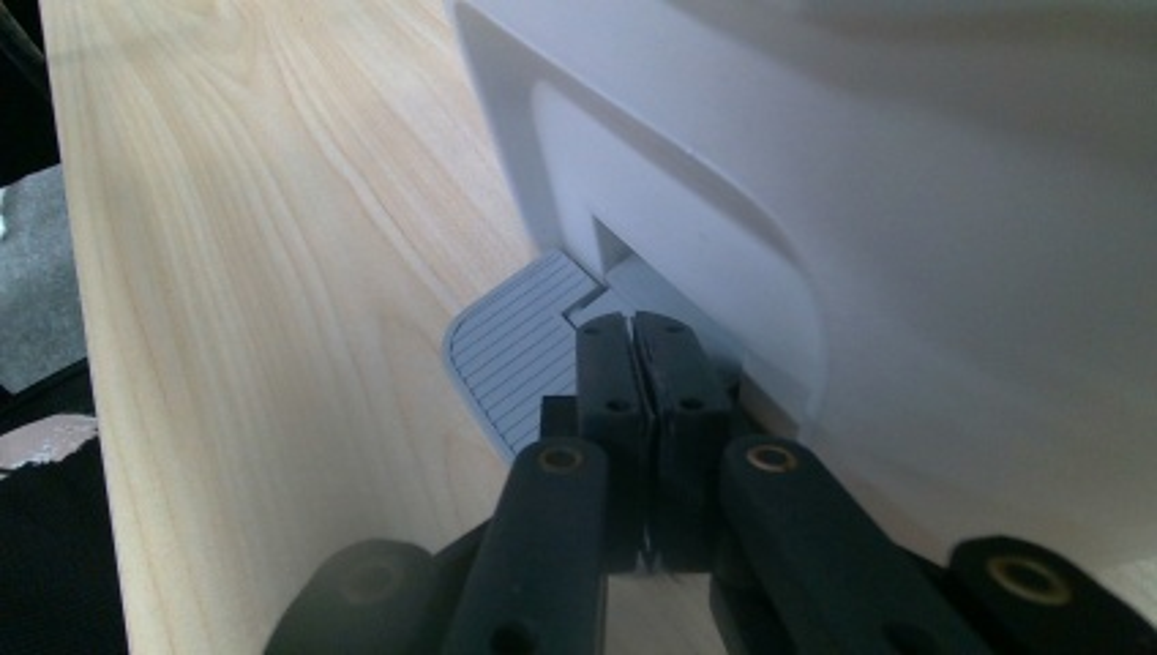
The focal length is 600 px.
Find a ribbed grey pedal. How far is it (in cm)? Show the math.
Position in the image: (508, 347)
Endpoints: (470, 405), (593, 282)
Span in the image = √((593 − 470)² + (405 − 282)²) = 174 px
True span ≈ 3.8 cm
Depth = focal length × true span ÷ span in the image = 600 × 3.8 ÷ 174 = 13.1 cm
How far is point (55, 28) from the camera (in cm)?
27.7
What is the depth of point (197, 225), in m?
0.183
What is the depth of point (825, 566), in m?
0.054
